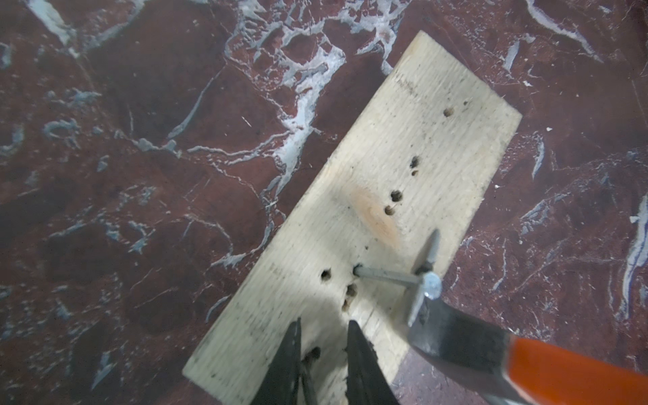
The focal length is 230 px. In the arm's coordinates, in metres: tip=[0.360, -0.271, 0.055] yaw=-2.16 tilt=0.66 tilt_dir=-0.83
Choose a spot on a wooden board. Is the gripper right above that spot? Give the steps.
Wooden board: pixel (403, 168)
Going straight down, the gripper lands at: (321, 325)
Gap right in the picture ~ 0.044 m
Gap up in the picture ~ 0.069 m
Picture right, in the arm's axes = (cos(yaw), sin(yaw)) = (cos(-2.16), sin(-2.16)) = (-0.556, -0.831)
Picture up, in the arm's axes = (-sin(yaw), cos(yaw)) = (0.831, -0.556)
Move = gap right * picture right + gap up * picture up = 0.044 * (-0.556, -0.831) + 0.069 * (0.831, -0.556) = (0.033, -0.075) m
Target = tip + move = (0.360, -0.271) + (0.033, -0.075) = (0.393, -0.346) m
Distance to move = sqrt(0.033**2 + (-0.075)**2) = 0.082 m
Lined up (within 0.02 m)? 0.082 >= 0.02, so no
